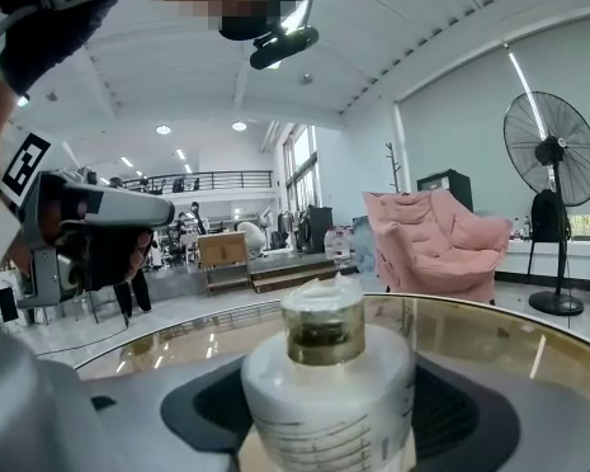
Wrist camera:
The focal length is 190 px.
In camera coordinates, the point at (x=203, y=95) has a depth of 2.639 metres.
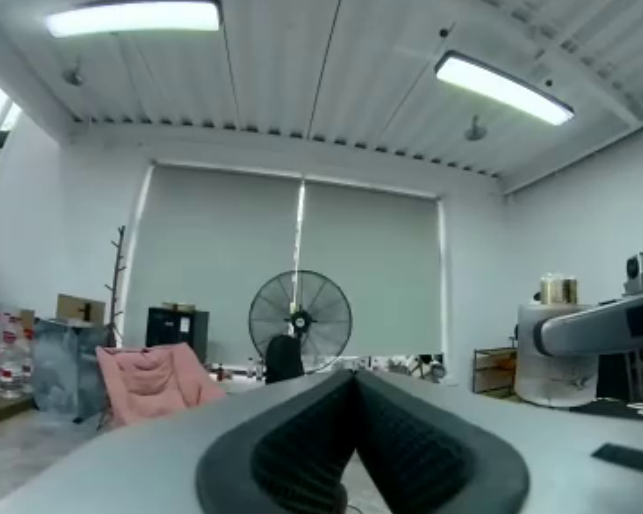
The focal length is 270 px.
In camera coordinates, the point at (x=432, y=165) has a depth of 3.094 metres.
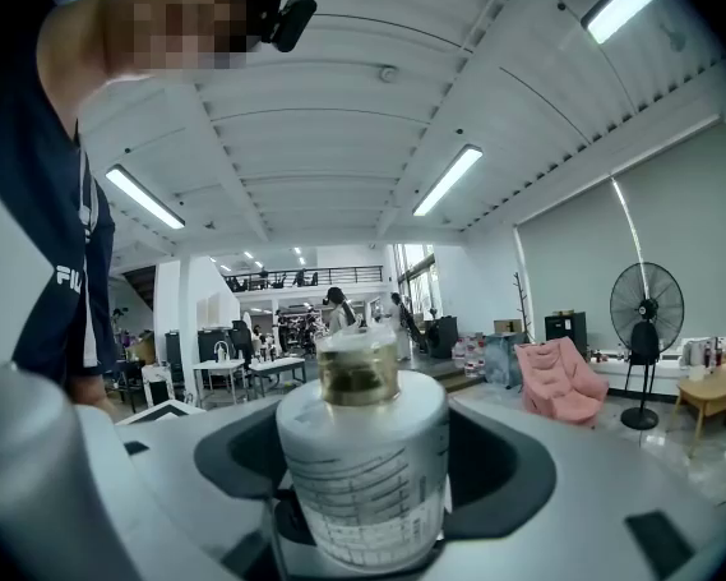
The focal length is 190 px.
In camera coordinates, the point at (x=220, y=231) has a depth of 2.855 metres.
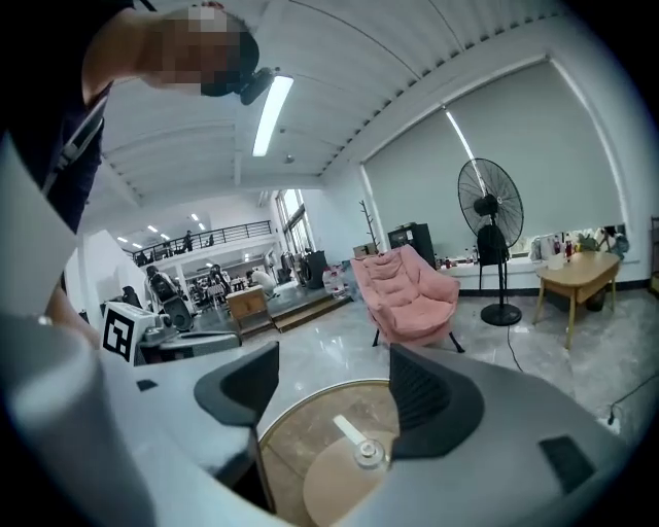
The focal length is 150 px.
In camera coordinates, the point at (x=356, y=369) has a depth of 1.151 metres.
